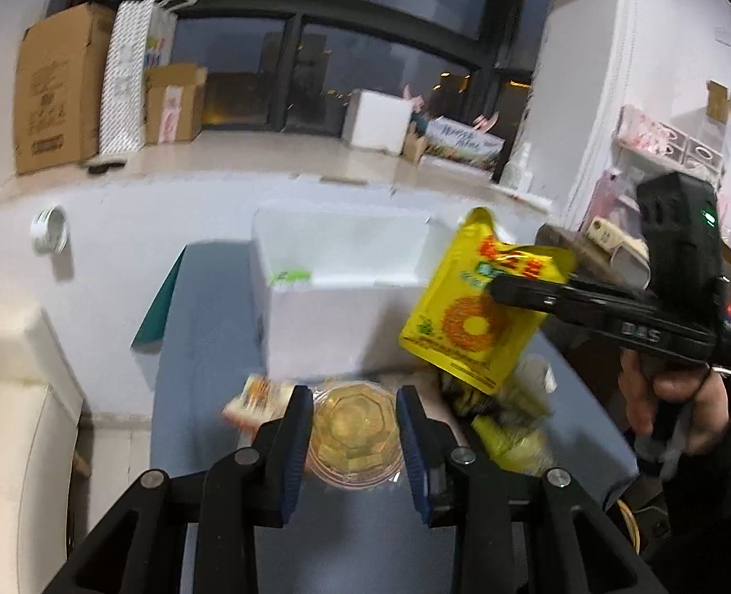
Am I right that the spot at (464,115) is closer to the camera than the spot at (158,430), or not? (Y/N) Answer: N
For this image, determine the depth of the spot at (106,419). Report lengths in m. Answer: 0.669 metres
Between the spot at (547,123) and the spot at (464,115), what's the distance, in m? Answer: 0.386 metres
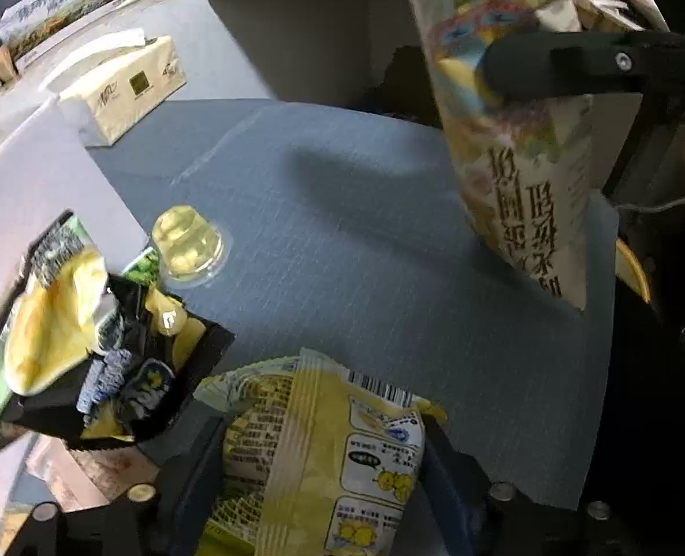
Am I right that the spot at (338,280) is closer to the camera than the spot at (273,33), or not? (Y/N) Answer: Y
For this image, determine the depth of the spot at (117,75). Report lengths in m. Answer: 0.268 metres
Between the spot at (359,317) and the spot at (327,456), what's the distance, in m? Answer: 0.090 metres
